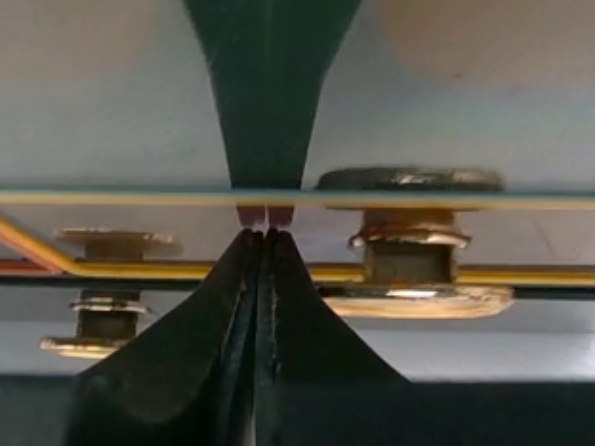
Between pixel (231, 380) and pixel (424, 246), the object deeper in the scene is pixel (424, 246).
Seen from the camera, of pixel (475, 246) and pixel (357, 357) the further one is pixel (475, 246).
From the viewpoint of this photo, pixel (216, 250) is 17 cm away.
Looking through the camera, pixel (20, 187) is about 13 cm away.
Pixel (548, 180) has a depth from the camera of 12 cm.
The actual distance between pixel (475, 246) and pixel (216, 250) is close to 6 cm.
